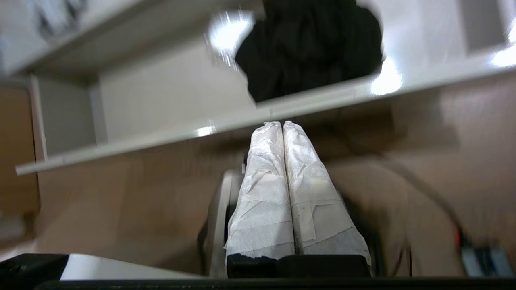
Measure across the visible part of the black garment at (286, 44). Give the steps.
True size ≈ 28.8 cm
Endpoints: (235, 57), (378, 22)
Apparent size = √((378 − 235)² + (57 − 22)²) = 147 px
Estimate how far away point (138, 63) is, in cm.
80.4
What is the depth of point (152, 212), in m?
1.348
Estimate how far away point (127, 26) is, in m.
0.620
